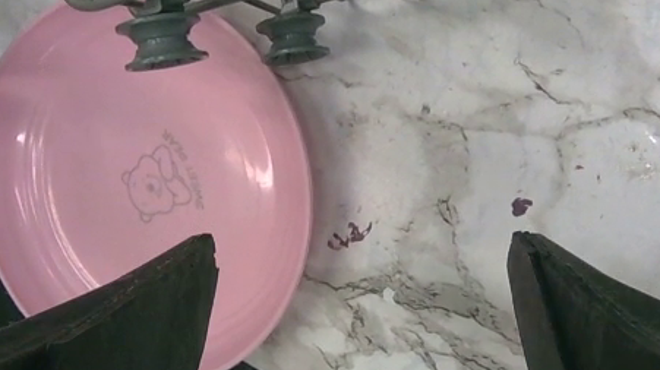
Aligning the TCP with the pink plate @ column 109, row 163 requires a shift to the left.
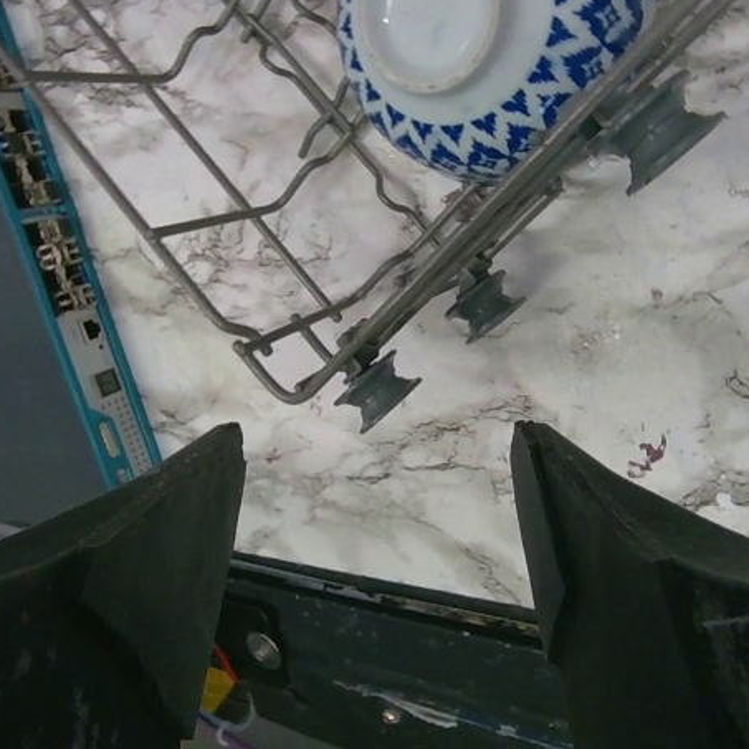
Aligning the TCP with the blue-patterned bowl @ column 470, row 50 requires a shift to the right.
